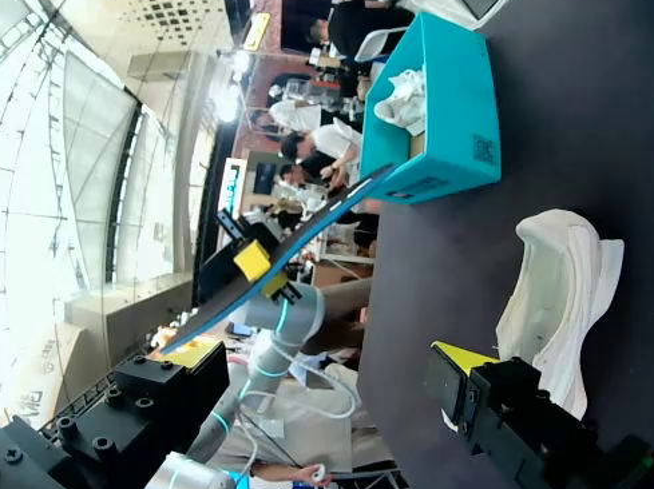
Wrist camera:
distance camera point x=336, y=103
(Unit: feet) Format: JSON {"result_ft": 14.5}
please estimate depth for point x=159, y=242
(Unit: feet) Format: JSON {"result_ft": 18.4}
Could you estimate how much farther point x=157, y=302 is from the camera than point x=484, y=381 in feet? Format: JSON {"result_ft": 17.0}
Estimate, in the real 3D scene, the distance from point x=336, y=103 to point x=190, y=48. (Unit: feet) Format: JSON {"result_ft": 10.9}
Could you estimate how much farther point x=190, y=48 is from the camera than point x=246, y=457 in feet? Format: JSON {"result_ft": 11.1}
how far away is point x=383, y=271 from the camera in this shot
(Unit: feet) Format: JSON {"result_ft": 2.8}
